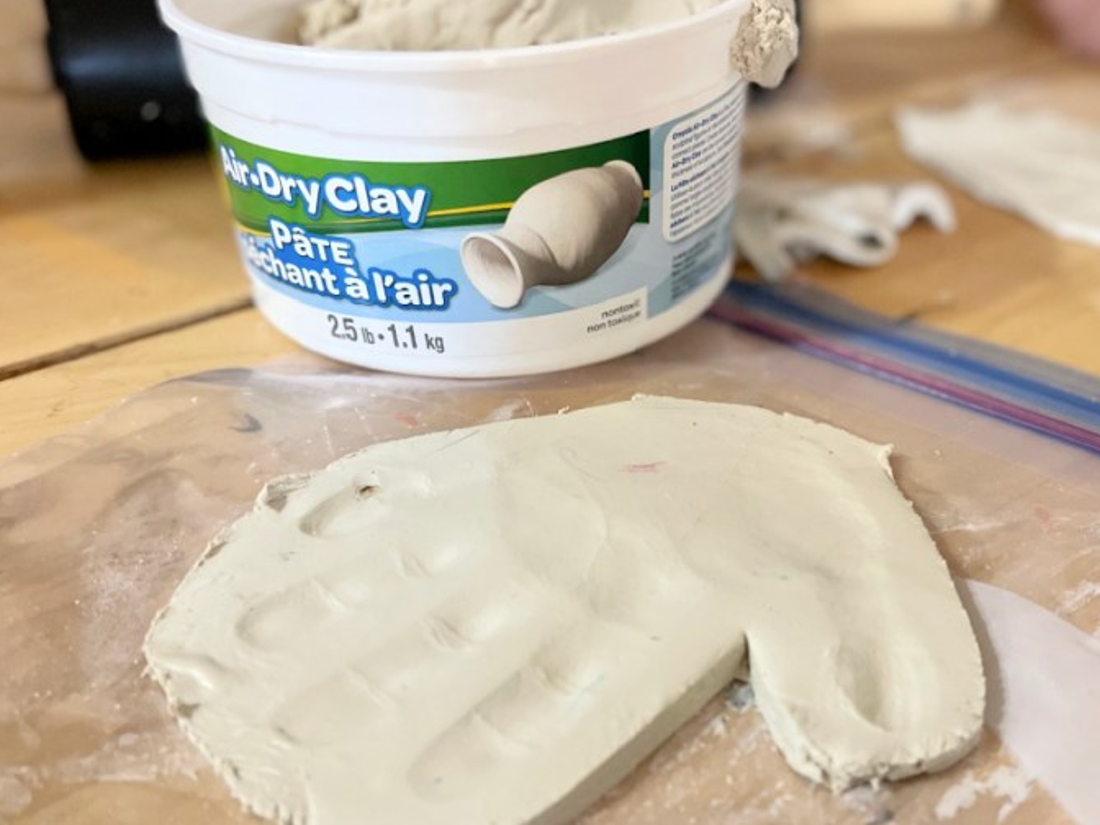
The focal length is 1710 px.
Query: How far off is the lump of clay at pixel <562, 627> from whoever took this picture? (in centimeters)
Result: 34.5 centimeters
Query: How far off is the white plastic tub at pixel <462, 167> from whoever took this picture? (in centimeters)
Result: 39.4 centimeters
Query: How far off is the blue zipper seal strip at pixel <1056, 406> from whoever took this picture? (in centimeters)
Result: 42.8 centimeters
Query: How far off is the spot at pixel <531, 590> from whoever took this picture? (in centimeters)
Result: 35.2 centimeters
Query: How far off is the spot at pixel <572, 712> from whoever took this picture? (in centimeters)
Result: 33.1 centimeters
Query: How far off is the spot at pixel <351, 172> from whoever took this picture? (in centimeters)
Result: 39.7 centimeters
